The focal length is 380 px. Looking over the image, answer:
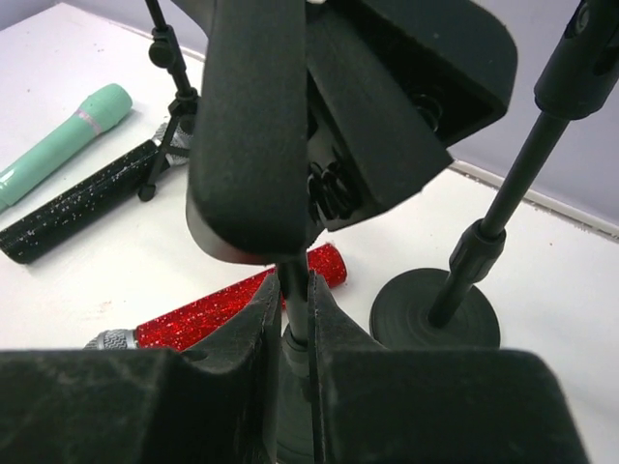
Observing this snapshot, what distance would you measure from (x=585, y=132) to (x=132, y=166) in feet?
1.52

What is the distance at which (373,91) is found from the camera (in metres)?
0.08

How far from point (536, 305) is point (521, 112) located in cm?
19.1

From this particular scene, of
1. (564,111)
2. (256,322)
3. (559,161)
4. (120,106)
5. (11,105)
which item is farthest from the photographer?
(11,105)

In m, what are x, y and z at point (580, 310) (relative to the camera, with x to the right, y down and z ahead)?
(0.242, 0.069, 0.338)

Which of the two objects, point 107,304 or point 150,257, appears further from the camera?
point 150,257

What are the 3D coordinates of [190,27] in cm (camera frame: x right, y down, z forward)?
(-19.2, -32.4, 59.0)

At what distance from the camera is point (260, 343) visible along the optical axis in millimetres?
83

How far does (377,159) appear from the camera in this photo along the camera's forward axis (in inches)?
3.05

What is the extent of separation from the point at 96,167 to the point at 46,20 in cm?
45.3

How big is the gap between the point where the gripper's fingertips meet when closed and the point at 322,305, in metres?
0.04

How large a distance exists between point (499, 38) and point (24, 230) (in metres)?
0.45

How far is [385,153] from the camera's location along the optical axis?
0.255ft

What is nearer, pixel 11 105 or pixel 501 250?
pixel 501 250

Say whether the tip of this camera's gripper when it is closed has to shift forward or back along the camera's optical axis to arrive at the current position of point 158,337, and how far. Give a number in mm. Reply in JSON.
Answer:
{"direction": "forward", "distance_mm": 154}

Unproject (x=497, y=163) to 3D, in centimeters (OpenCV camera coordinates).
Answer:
(21.3, -8.1, 43.3)

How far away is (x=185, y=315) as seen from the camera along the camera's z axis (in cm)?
31.5

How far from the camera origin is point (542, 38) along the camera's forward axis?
0.32m

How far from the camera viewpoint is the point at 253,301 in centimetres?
11.3

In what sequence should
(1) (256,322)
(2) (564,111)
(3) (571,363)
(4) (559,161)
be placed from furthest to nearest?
(4) (559,161)
(3) (571,363)
(2) (564,111)
(1) (256,322)

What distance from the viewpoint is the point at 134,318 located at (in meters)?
0.36

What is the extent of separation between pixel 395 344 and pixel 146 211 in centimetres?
30.5

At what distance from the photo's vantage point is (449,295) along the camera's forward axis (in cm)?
27.3

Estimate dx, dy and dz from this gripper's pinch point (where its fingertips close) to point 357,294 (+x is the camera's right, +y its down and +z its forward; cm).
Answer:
(4.9, 3.7, 20.9)

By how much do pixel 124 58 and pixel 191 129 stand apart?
345 mm

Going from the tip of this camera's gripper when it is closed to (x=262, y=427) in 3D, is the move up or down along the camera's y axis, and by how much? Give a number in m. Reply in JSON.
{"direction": "down", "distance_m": 0.021}

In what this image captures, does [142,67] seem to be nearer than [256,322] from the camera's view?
No
